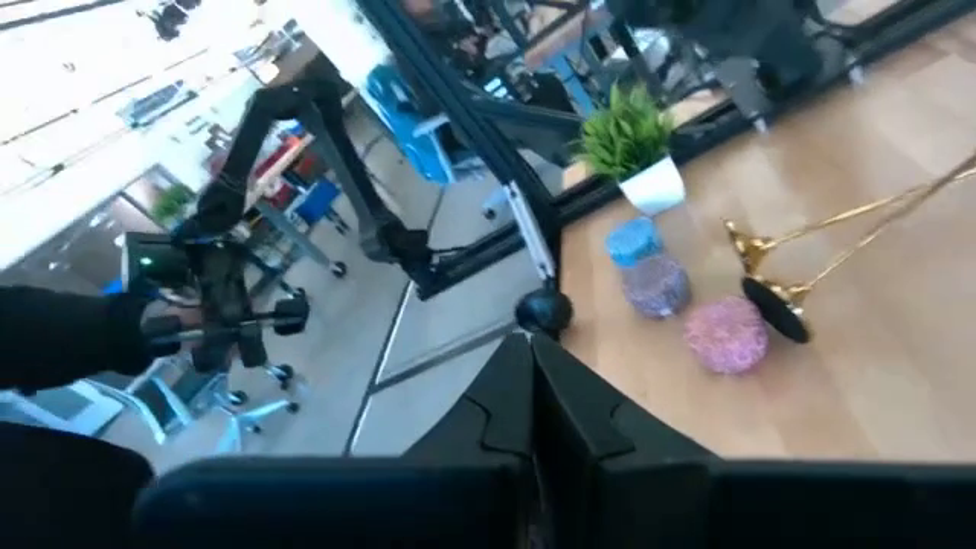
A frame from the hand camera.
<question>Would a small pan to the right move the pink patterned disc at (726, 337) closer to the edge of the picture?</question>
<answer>No</answer>
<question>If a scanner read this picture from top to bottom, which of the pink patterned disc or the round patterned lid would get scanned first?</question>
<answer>The round patterned lid</answer>
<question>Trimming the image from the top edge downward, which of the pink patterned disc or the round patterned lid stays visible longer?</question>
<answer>The pink patterned disc</answer>
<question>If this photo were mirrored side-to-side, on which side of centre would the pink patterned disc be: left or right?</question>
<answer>Left</answer>
